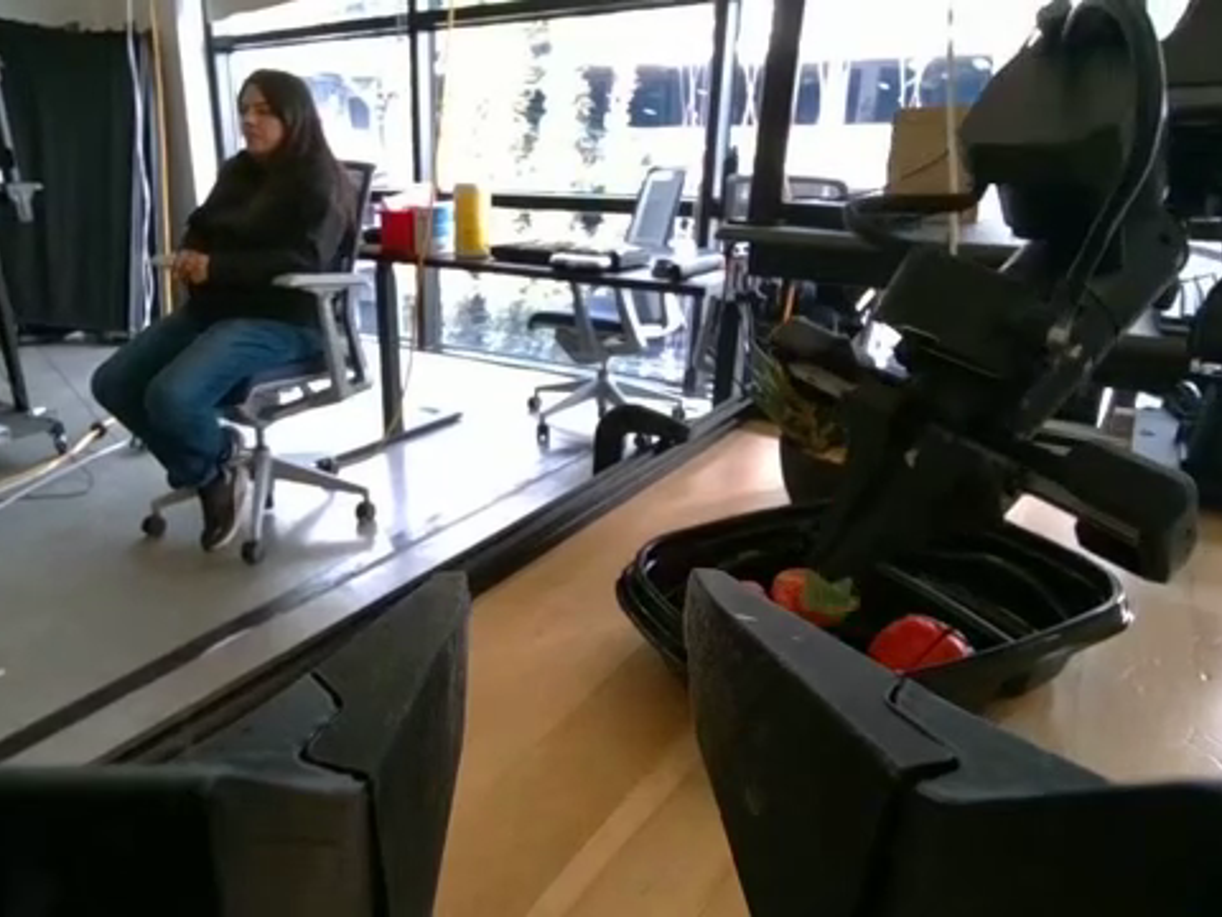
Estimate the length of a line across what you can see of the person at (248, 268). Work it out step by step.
True size: about 100.8 cm
Endpoints: (160, 463), (318, 118)
Size in pixels = sqrt((318 - 160)^2 + (463 - 118)^2) = 379 px
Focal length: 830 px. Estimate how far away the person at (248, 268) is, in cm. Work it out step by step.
Depth = focal length * true size / size in pixels = 830 * 100.8 / 379 = 220.7 cm
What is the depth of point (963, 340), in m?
0.322
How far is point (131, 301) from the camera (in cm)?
376.4
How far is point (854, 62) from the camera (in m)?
2.843
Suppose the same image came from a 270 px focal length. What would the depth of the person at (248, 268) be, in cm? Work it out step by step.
Depth = focal length * true size / size in pixels = 270 * 100.8 / 379 = 71.8 cm
